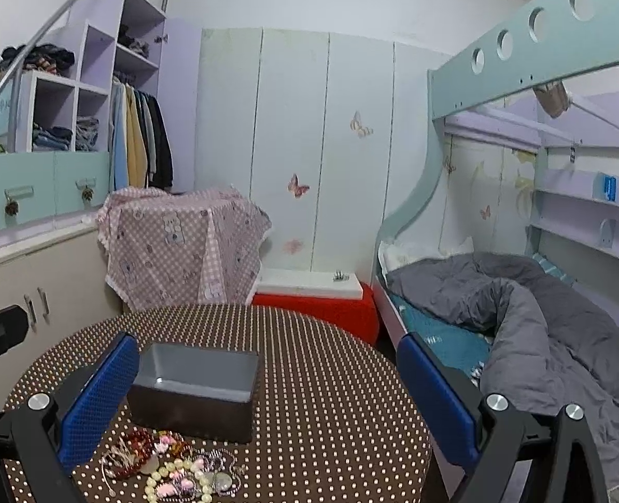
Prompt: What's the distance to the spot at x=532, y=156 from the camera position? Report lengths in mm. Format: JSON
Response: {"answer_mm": 1707}

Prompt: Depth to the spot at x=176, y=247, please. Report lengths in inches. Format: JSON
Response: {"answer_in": 43.9}

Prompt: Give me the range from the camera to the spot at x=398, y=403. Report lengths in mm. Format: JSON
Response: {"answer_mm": 383}

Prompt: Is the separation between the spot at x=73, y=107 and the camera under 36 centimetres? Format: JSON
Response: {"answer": false}

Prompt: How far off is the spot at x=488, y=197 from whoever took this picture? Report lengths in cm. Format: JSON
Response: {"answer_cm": 177.7}

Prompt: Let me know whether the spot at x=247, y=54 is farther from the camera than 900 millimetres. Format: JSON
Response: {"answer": true}

